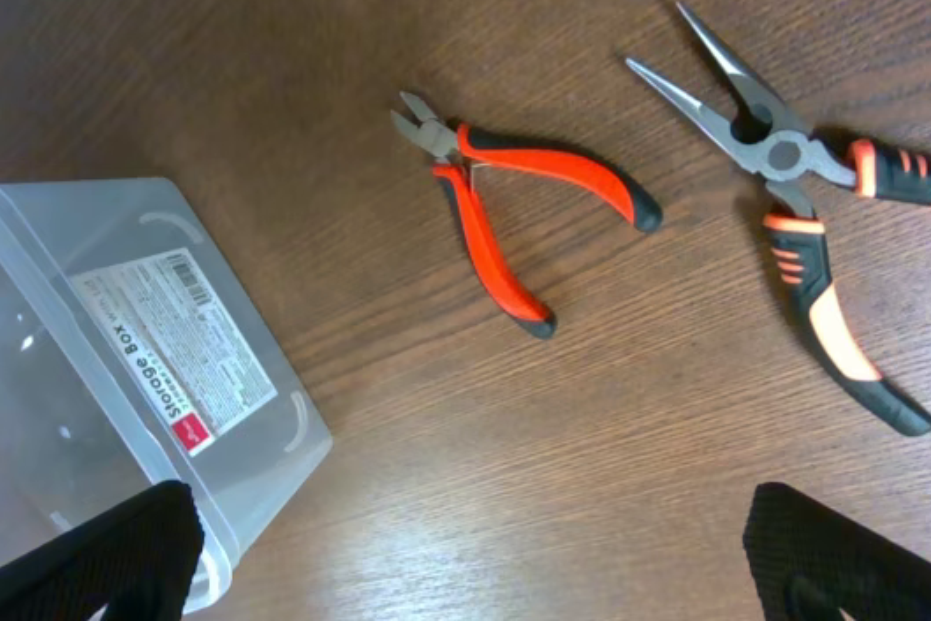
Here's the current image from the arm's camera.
**Question:** Teleop check — nudging the hand 0.2 metres forward, would it still be short of the container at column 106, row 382?
**Answer:** no

**Question:** How much left-right adjustment before the fingers are lined up with the container? Give it in m.
**Answer:** left by 0.133 metres

**Question:** To get my fingers lined up with the white label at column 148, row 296, which way and how far do I move sideways? Give it in m.
**Answer:** left by 0.136 metres

**Question:** how much further does the gripper need to advance to be level with the white label
Give it in m.
**Answer:** ~0.145 metres

